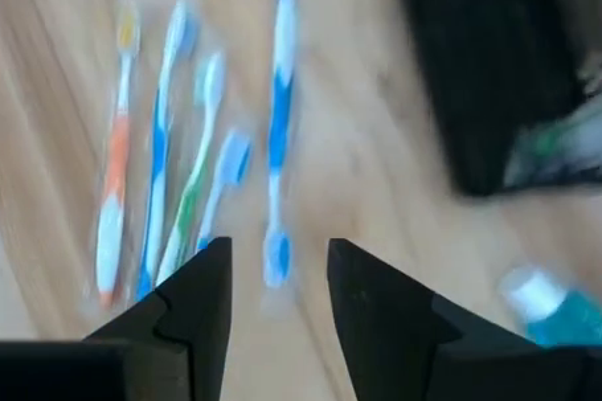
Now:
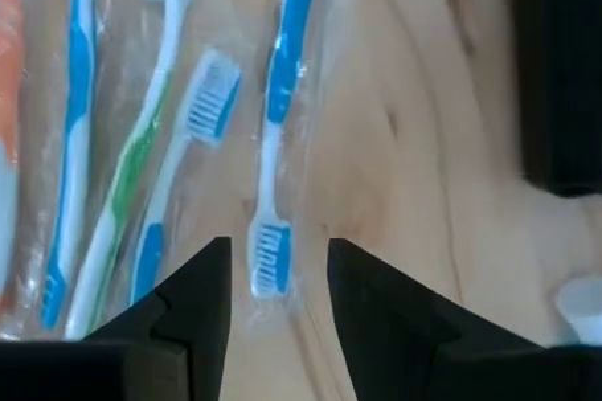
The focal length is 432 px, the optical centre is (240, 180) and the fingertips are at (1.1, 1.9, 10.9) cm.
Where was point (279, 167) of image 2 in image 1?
[280, 198]
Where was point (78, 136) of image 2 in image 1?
[158, 185]
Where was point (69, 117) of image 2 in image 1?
[153, 174]
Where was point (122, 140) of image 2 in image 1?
[183, 186]
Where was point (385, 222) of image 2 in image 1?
[359, 231]
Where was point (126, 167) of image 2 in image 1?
[185, 201]
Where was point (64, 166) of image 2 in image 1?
[150, 203]
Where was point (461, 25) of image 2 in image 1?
[389, 95]
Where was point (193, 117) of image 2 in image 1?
[224, 170]
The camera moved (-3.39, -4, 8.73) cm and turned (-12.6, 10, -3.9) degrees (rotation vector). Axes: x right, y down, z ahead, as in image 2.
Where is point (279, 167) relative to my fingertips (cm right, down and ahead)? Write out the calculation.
Same point in image 1: (280, 198)
Lens distortion: small
Corrected for the turn = (280, 198) rotated by (12.6, -10, 3.9) degrees = (206, 102)
Parallax in x = 206 - 279 = -73 px
Pixels from centre = 206 - 240 = -34 px
Depth = (focal length × move right - pixels from centre × move ahead) / parallax = (432 × (-3.39) - (-34) × 8.73) / (-73) = (-1464.48 - (-296.82)) / (-73) = -1167.66 / (-73) = 16.0 cm
Right of the camera = (x - centre x) × depth / focal length = (279 - 240) × 16.0 / 432 = 1.4 cm
Down from the camera = (y - centre y) × depth / focal length = (167 - 180) × 16.0 / 432 = -0.5 cm
Offset = (right, down, depth) - fingertips = (1.4, -0.5, 16.0) - (1.1, 1.9, 10.9) = (0.3, -2.4, 5.1) cm
Between the fingers? no
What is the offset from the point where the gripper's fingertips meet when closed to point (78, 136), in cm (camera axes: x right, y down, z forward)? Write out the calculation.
Same point in image 1: (158, 185)
Lens distortion: small
Corrected for the turn = (158, 185) rotated by (12.6, -10, 3.9) degrees = (76, 77)
Parallax in y = 77 - 136 = -59 px
Pixels from centre = 77 - 180 = -103 px
Depth = (focal length × move down - pixels from centre × move ahead) / parallax = (432 × (-4) - (-103) × 8.73) / (-59) = (-1728 - (-899.19)) / (-59) = -828.81 / (-59) = 14.0 cm
Right of the camera = (x - centre x) × depth / focal length = (78 - 240) × 14.0 / 432 = -5.2 cm
Down from the camera = (y - centre y) × depth / focal length = (136 - 180) × 14.0 / 432 = -1.4 cm
Offset = (right, down, depth) - fingertips = (-5.2, -1.4, 14.0) - (1.1, 1.9, 10.9) = (-6.3, -3.3, 3.1) cm
Between the fingers? no
